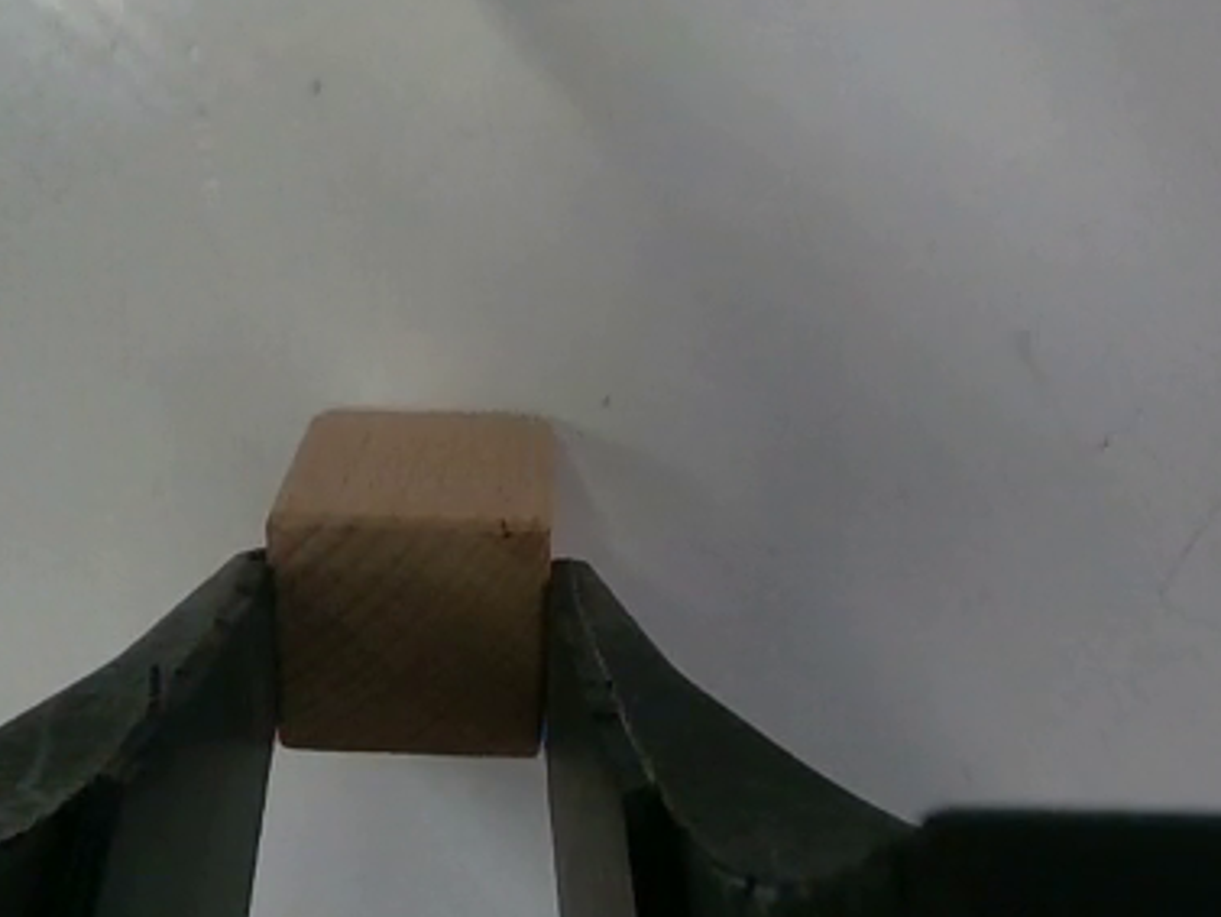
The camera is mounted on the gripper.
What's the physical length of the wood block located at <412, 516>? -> roughly 4.0 centimetres
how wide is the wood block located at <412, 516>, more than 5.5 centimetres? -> no
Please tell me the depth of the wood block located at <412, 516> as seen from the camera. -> roughly 13.4 centimetres
